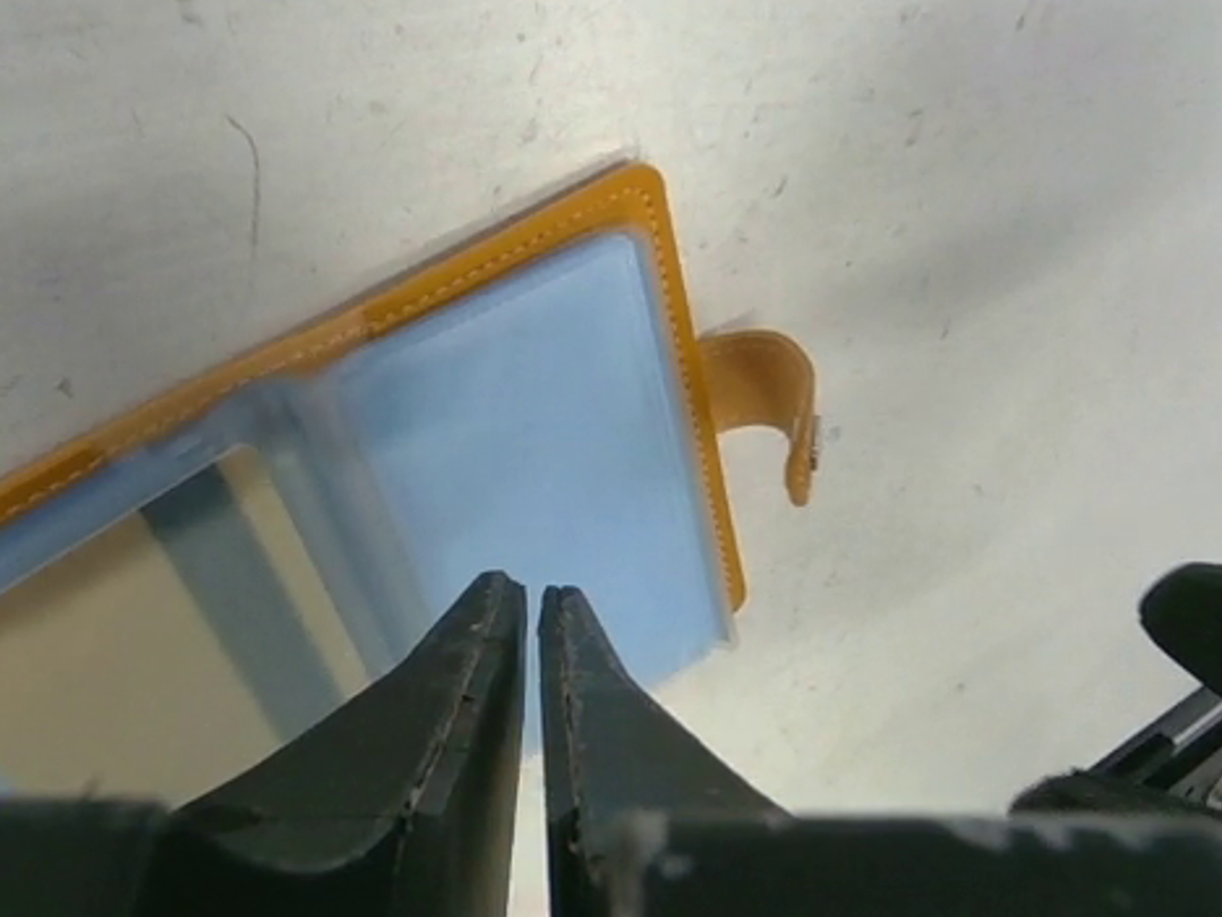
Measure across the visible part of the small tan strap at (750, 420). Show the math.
Real size ≈ 2.0 cm
Endpoints: (717, 427), (812, 410)
Size in pixels = √((812 − 717)² + (427 − 410)²) = 97 px
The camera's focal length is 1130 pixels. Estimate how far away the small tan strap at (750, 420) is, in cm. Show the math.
Depth = focal length × real size / size in pixels = 1130 × 2.0 / 97 = 23.3 cm
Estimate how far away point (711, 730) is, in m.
0.28
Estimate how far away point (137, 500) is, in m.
0.16
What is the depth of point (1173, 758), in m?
0.49
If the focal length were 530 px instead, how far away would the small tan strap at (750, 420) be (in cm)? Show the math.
Depth = focal length × real size / size in pixels = 530 × 2.0 / 97 = 10.9 cm
